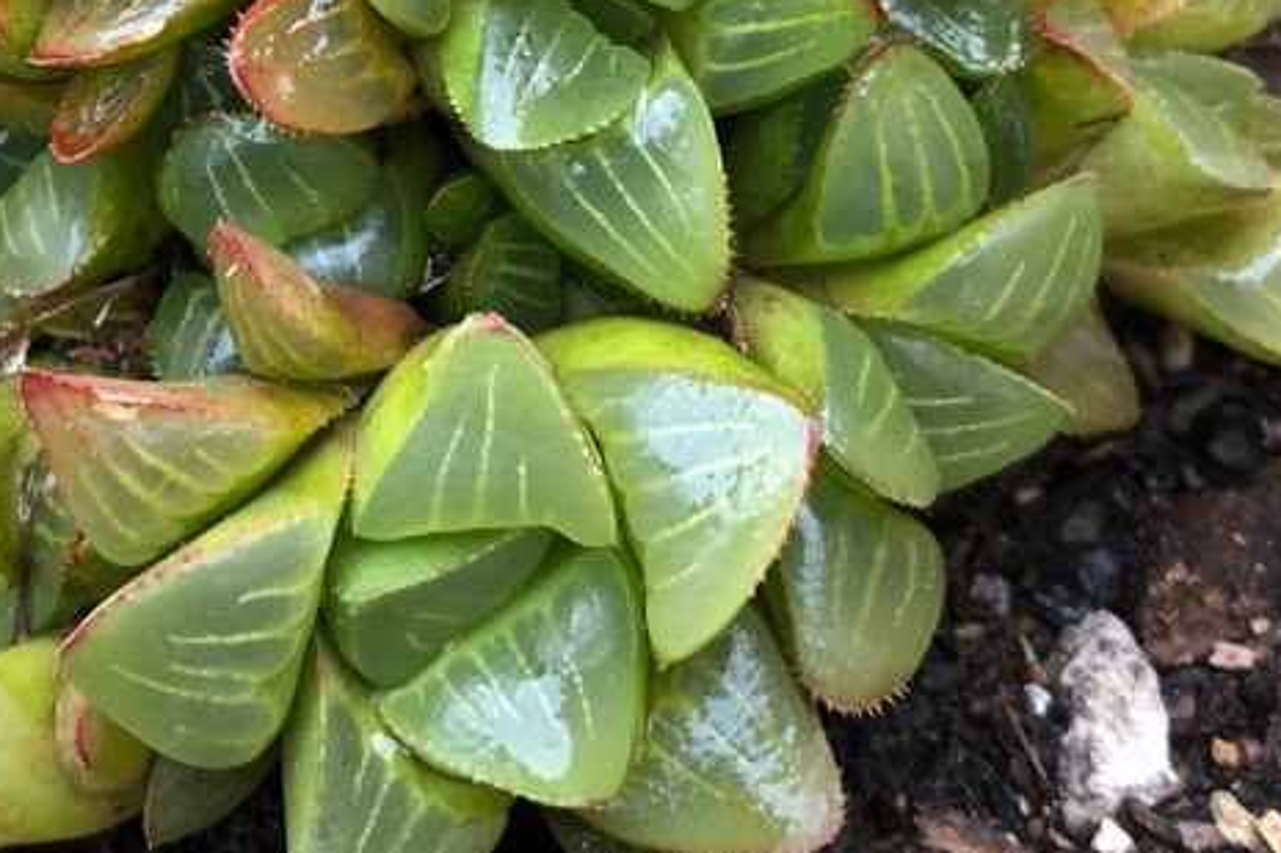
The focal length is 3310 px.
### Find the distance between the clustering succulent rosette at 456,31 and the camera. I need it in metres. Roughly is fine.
0.24m.

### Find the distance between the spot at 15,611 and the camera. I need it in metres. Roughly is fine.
0.27m.

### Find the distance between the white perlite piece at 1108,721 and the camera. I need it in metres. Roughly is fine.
0.28m.

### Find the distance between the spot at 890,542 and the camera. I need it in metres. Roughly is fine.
0.25m.

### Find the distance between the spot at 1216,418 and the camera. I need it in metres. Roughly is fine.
0.30m.

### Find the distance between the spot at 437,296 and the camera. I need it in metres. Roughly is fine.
0.26m.

